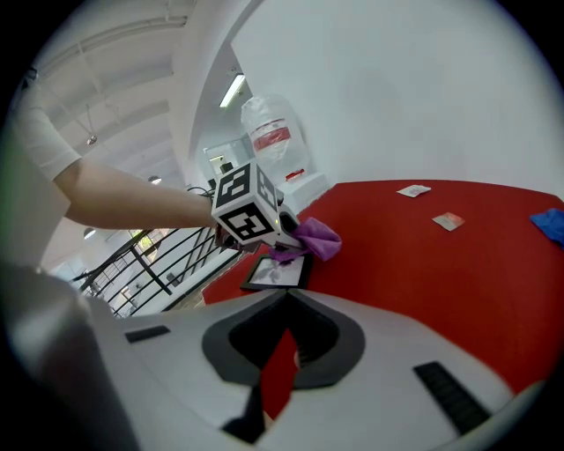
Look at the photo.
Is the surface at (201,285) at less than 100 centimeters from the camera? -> no
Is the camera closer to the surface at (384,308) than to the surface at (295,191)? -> yes
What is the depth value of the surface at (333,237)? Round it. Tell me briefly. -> Roughly 26 centimeters from the viewpoint.
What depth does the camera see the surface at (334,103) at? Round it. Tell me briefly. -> 48 centimeters, roughly.
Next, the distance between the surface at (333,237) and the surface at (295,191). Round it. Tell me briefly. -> Just about 37 centimeters.
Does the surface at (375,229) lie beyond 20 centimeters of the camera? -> yes
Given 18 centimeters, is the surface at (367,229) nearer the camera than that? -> no
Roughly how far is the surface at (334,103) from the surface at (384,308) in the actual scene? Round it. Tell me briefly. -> Best guess: 77 centimeters.
